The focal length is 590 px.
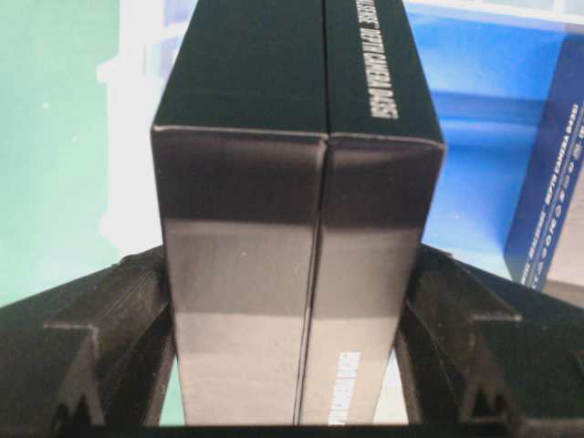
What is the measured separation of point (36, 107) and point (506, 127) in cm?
32.5

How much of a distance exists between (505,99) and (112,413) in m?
0.33

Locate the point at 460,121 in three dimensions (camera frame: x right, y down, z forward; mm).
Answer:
(109, -67, 377)

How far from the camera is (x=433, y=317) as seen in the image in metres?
0.11

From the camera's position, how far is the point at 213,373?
140 mm

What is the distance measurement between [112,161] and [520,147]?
0.25 metres

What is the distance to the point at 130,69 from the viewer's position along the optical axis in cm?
26.4

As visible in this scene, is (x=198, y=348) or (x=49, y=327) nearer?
(x=49, y=327)

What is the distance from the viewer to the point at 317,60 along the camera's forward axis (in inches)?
4.51

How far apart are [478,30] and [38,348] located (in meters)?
0.34

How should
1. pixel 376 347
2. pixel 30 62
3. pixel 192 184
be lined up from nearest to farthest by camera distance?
pixel 192 184 < pixel 376 347 < pixel 30 62

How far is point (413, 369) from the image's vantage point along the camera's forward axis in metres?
0.13

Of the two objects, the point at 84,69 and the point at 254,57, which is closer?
the point at 254,57

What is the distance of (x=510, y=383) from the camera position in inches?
3.14

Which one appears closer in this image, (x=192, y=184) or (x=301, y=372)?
(x=192, y=184)

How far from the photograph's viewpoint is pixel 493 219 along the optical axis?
0.39 m

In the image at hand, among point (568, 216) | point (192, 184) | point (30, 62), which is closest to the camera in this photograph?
point (192, 184)

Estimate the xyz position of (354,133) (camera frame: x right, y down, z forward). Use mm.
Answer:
(11, -15, 97)

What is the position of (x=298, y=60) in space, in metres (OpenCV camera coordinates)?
(0.002, -0.032, 0.114)

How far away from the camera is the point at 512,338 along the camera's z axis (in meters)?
0.09

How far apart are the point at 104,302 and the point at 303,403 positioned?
6.3cm

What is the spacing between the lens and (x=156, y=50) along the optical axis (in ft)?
0.89

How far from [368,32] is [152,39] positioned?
16.7cm
